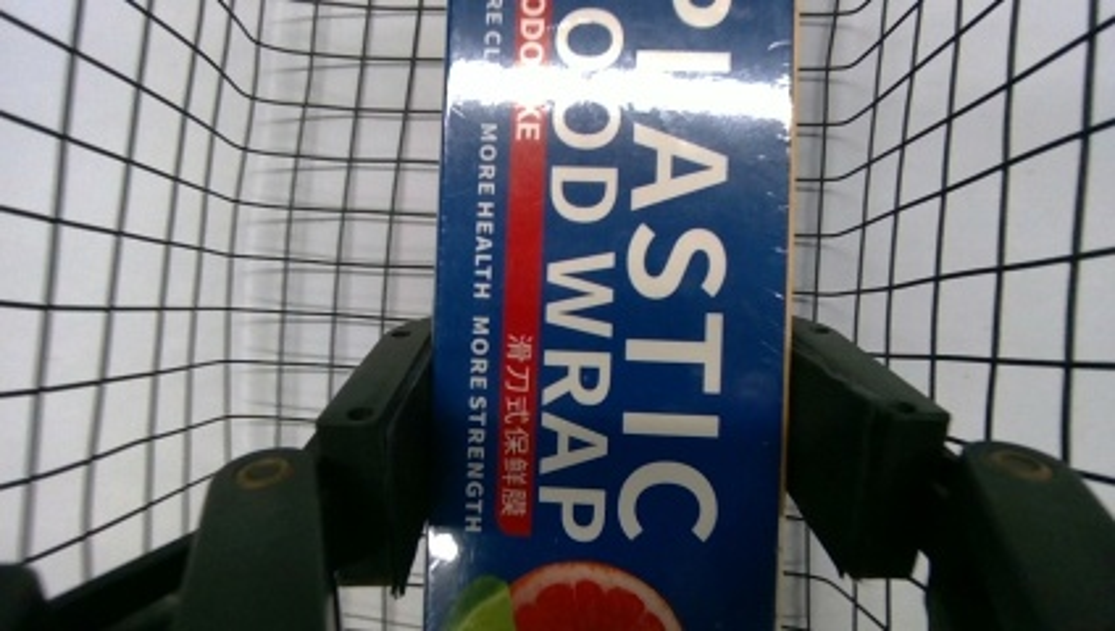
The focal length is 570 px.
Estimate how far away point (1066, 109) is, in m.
0.130
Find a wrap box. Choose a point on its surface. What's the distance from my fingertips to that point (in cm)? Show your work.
Where the fingertips would meet: pixel (601, 348), depth ≈ 11.2 cm
Wrap box: pixel (619, 303), depth ≈ 7.2 cm
Ahead = object depth - fingertip depth = 7.2 - 11.2 = -4.0 cm
Right of the fingertips ≈ -0.1 cm
Down from the fingertips ≈ -0.8 cm
Straight-line distance = √(ahead² + right² + down²) = √((-4.0)² + (-0.1)² + (-0.8)²) = 4.1 cm
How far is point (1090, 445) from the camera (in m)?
0.129
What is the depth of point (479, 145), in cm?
7.4
